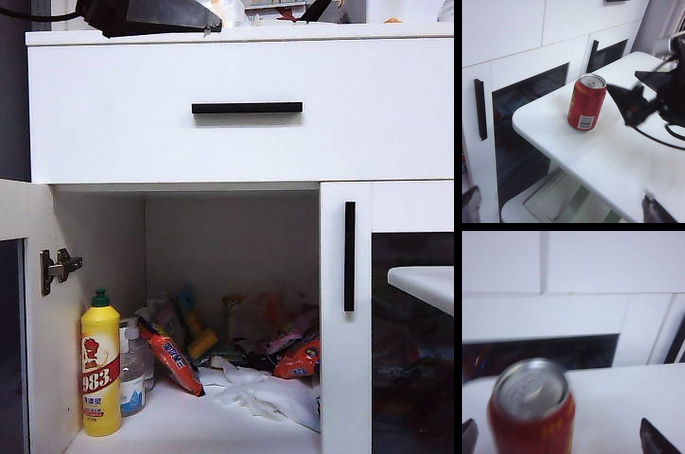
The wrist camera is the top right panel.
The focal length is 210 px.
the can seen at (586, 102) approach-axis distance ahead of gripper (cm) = 29
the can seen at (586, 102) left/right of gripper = right
